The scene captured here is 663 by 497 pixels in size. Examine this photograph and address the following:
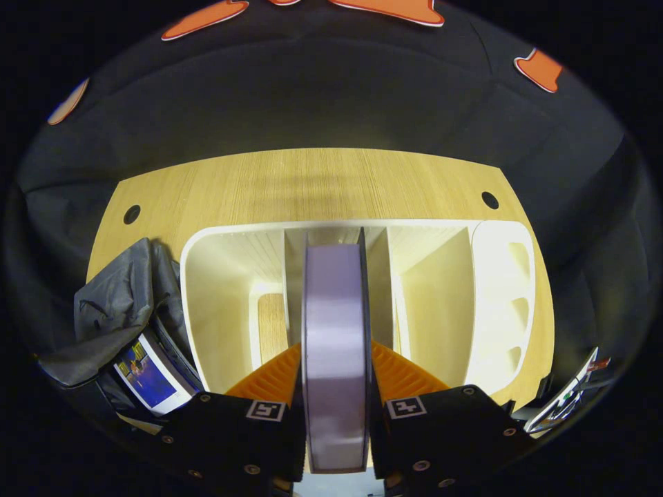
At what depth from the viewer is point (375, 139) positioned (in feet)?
1.337

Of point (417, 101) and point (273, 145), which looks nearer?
point (417, 101)

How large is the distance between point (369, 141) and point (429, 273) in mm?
339

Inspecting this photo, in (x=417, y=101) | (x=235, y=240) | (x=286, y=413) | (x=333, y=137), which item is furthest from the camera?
(x=333, y=137)

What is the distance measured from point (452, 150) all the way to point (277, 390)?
57.8 cm

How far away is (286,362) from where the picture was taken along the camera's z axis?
11.1 cm

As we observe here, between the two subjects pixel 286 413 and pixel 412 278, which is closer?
pixel 286 413

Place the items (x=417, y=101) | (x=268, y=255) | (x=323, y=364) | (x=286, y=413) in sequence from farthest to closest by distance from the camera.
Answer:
(x=417, y=101)
(x=268, y=255)
(x=323, y=364)
(x=286, y=413)

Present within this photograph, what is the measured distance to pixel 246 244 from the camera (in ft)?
0.606

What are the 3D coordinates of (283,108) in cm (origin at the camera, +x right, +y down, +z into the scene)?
(-8.1, -27.6, 30.1)

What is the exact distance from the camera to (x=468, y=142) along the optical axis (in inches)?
14.83

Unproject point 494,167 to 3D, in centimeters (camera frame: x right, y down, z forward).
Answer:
(47.4, -27.2, 46.9)

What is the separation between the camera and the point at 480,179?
0.440 m

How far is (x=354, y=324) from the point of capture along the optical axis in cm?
12.2

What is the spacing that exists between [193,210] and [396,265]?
392mm

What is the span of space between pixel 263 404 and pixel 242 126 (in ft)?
1.513

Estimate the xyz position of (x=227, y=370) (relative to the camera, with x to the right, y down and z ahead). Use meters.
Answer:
(-0.122, 0.162, 0.201)

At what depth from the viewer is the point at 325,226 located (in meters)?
0.166

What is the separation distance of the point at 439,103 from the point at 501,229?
293 millimetres

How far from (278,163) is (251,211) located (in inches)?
5.52

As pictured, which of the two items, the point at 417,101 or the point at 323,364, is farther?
the point at 417,101

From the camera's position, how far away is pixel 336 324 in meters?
0.123

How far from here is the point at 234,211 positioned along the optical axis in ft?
1.246
